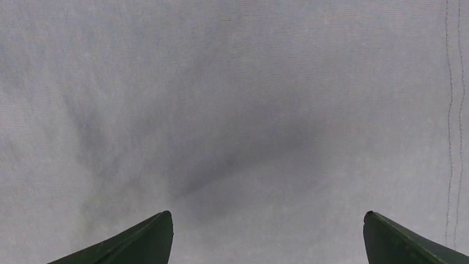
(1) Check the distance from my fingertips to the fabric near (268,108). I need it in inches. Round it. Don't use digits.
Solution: Two inches
